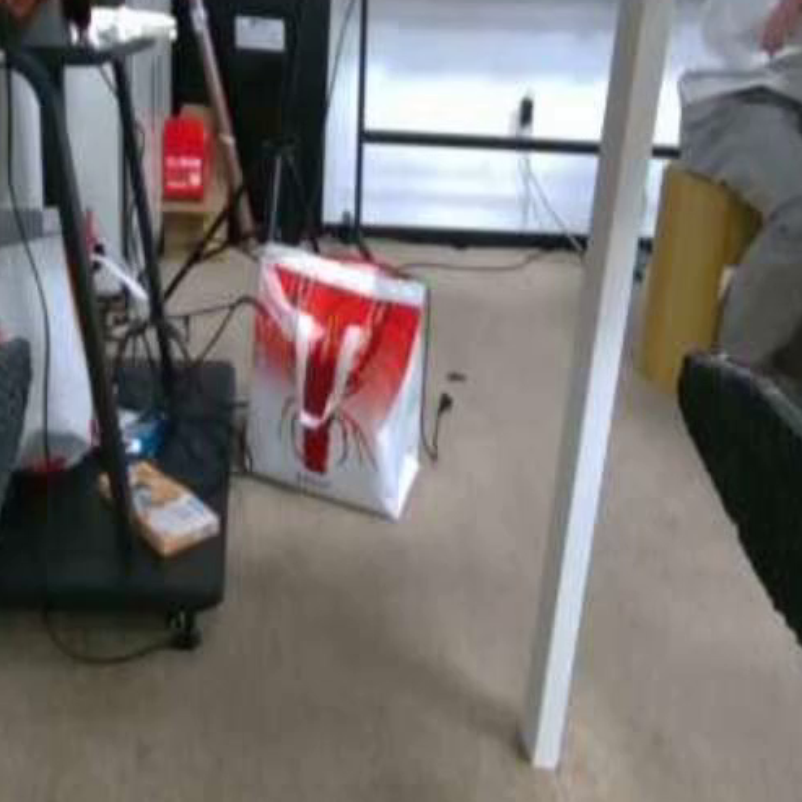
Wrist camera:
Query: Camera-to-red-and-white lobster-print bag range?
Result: Approximately 1.30m
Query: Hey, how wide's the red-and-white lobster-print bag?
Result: Approximately 0.29m
